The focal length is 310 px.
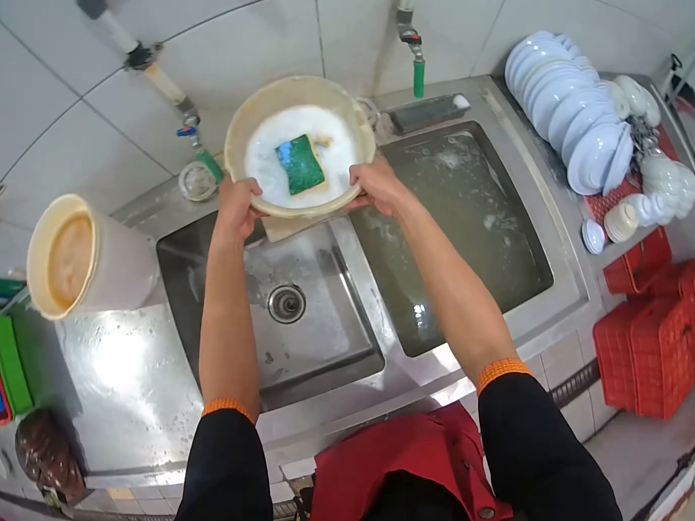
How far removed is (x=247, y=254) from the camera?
952mm

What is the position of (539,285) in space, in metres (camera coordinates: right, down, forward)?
(0.482, 0.059, 0.671)

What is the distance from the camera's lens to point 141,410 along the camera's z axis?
1.878 ft

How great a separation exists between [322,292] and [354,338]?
167 mm

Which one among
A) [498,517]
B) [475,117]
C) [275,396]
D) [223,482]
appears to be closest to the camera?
[498,517]

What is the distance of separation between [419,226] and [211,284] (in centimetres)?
29.0

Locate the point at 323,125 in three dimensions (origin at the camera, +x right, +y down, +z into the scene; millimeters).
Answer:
(-45, -252, 538)

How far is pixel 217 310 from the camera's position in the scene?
369mm

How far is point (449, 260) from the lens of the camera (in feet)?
1.251

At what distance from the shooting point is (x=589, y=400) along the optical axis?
126.1 cm

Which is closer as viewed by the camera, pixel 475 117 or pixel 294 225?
pixel 294 225

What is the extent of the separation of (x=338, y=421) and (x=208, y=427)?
1.095ft

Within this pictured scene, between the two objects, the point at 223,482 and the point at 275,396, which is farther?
the point at 275,396

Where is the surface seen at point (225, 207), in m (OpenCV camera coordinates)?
(-0.176, -0.077, 0.420)

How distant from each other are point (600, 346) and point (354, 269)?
5.334ft

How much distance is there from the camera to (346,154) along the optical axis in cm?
53.5

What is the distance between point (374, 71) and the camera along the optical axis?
57.2 cm

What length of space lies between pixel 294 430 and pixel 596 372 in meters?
1.761

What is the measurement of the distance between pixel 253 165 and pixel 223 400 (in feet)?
1.304

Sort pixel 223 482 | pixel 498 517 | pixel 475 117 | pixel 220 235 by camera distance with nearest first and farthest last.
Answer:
1. pixel 498 517
2. pixel 223 482
3. pixel 220 235
4. pixel 475 117

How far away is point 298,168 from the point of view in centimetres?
51.6

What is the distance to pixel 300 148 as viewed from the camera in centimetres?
51.9

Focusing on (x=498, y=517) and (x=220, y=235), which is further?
(x=220, y=235)
